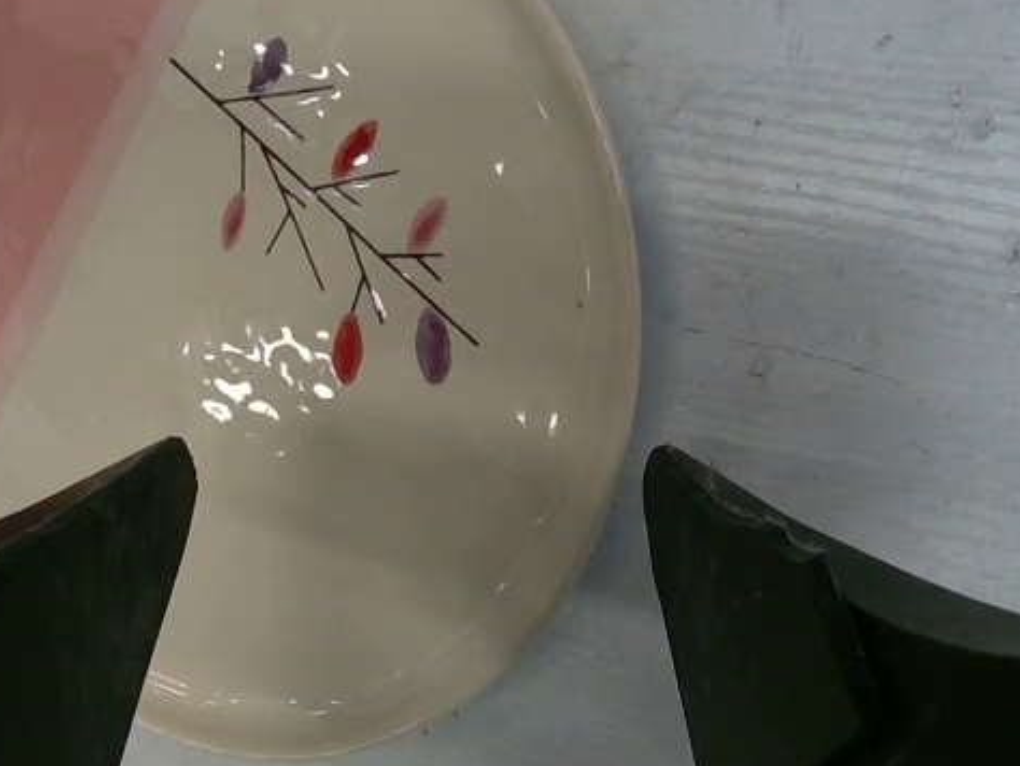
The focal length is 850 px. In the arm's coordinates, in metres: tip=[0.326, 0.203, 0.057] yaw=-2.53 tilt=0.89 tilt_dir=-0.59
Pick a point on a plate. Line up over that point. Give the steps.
Plate: pixel (244, 175)
Going straight down, the gripper lands at: (468, 446)
Gap right in the image ≈ -0.051 m
Gap up in the image ≈ 0.056 m
Image right, in the arm's axes = (cos(yaw), sin(yaw)) = (cos(-2.53), sin(-2.53)) = (-0.819, -0.574)
Image up, in the arm's axes = (-sin(yaw), cos(yaw)) = (0.574, -0.819)
Move = gap right × image right + gap up × image up = -0.051 × (-0.819, -0.574) + 0.056 × (0.574, -0.819) = (0.074, -0.017) m
New position = tip + move = (0.326, 0.203) + (0.074, -0.017) = (0.400, 0.186) m
Distance to move = √(0.074² + (-0.017)²) = 0.076 m
Already lined up (within 0.02 m)? 0.076 ≥ 0.02, so no
